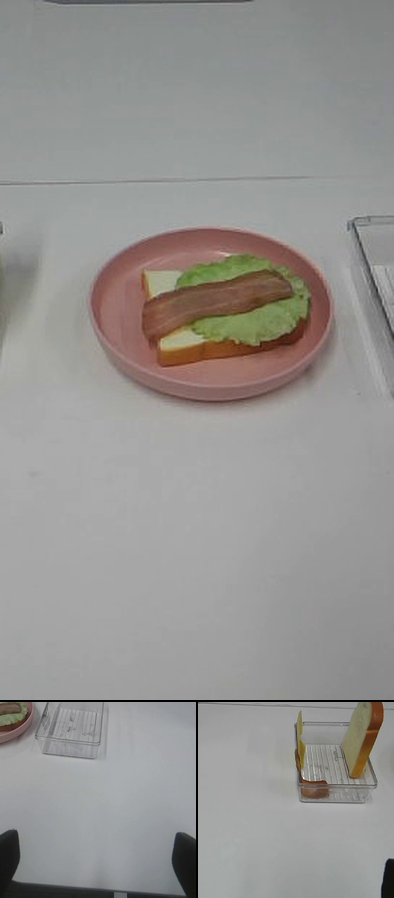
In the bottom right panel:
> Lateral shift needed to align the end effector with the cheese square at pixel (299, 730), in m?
0.052 metres right
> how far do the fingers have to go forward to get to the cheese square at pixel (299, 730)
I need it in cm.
43.1 centimetres
